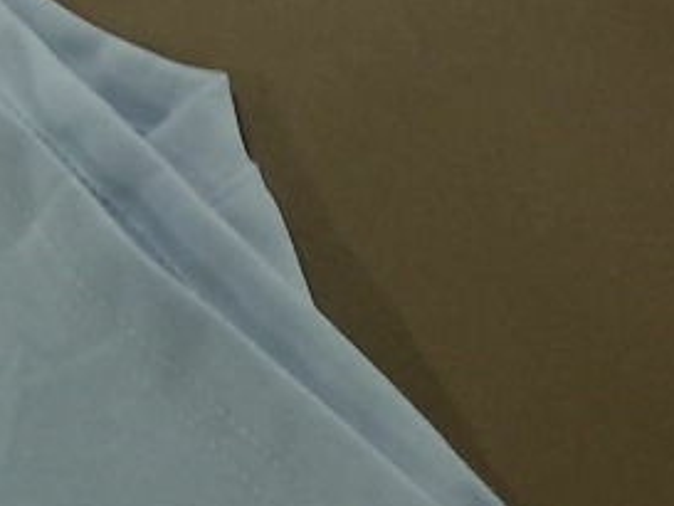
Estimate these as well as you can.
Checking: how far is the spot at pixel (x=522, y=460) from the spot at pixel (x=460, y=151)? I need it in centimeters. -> 5.4
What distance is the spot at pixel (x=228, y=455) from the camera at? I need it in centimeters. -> 20.6
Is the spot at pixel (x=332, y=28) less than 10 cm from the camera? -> no
